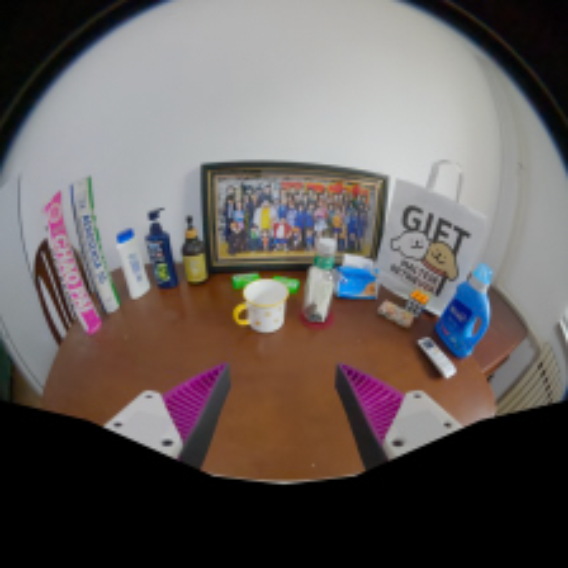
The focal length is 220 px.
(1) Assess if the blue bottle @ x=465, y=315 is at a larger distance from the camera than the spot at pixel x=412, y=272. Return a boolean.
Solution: False
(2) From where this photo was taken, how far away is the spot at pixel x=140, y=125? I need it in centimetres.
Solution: 44.7 centimetres
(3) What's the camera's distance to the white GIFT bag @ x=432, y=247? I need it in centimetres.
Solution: 51.4 centimetres
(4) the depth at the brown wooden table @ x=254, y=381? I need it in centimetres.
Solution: 38.8 centimetres
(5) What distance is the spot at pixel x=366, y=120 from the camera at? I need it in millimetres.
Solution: 571 millimetres
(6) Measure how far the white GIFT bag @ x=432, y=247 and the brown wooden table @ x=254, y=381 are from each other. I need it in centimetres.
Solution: 56.3 centimetres
